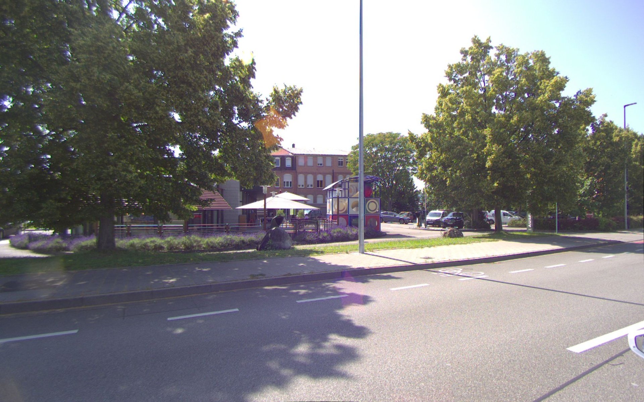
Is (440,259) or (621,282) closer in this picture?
(621,282)

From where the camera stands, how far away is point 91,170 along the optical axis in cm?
761

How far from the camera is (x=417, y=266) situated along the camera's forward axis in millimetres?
8903

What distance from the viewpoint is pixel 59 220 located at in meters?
9.97

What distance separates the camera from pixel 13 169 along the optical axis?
7756 mm

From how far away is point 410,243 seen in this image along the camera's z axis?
1226 cm

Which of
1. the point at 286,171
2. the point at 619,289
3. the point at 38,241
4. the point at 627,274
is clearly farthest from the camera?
the point at 286,171

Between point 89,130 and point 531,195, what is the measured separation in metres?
21.7

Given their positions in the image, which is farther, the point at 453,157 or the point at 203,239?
the point at 453,157

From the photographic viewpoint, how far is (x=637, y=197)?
1446 inches

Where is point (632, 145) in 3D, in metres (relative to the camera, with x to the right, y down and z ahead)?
(32.14, -5.83, 34.51)

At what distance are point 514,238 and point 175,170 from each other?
48.6 feet

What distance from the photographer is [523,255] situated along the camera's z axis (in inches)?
443

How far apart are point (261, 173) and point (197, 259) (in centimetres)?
337

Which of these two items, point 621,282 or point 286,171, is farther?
point 286,171

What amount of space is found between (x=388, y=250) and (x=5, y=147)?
433 inches

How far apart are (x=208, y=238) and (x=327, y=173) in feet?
189

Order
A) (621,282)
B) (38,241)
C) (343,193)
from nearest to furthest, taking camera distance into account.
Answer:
(621,282) → (38,241) → (343,193)

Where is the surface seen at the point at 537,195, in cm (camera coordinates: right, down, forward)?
(1266, -43, 1962)

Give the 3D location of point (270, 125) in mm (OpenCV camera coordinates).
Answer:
(-1784, -2503, 11004)

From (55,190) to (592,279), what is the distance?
1299 centimetres

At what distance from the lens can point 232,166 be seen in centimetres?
966

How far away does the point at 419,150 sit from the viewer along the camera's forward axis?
2095cm
